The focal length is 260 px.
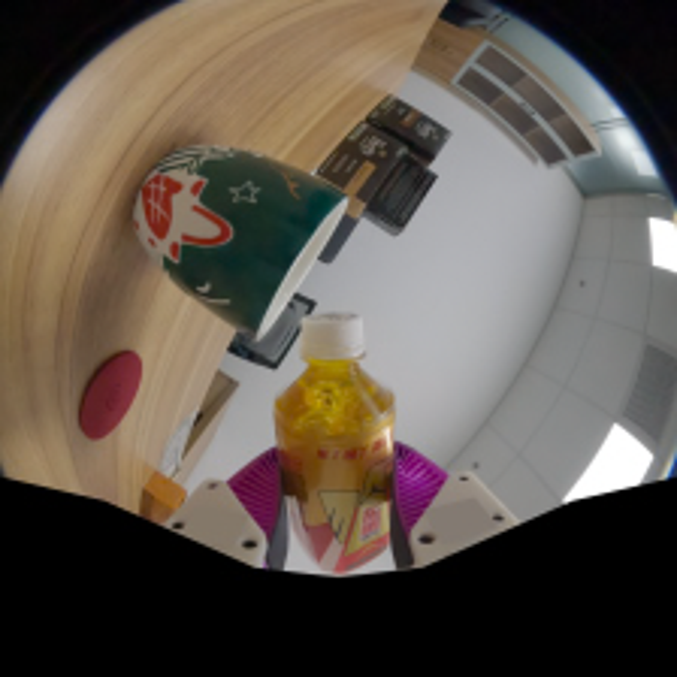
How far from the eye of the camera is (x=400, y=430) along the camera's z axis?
1809mm

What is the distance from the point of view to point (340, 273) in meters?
1.561

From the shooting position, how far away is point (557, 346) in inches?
61.62

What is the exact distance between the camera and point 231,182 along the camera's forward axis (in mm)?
87

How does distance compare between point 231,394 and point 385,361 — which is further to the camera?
point 385,361

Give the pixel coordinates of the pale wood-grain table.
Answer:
(122, 137)

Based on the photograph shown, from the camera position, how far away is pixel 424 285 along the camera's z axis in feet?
5.207

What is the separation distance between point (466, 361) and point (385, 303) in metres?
0.724

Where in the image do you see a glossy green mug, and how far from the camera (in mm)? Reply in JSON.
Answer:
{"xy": [237, 228], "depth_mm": 88}

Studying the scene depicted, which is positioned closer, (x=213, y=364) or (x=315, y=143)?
(x=315, y=143)

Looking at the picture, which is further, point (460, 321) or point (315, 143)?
point (460, 321)

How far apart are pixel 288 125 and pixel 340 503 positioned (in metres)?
0.290

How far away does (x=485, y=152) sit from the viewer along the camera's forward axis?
1376mm

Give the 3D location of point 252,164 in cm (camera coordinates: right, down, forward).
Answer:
(-3.8, -7.4, 9.1)

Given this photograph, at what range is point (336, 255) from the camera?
1.534 metres

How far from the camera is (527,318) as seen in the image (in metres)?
1.650

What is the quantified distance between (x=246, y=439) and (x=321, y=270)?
130.5cm

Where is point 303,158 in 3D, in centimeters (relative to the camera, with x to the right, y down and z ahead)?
(-4.7, -23.1, 28.3)

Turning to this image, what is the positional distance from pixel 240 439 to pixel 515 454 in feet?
6.804
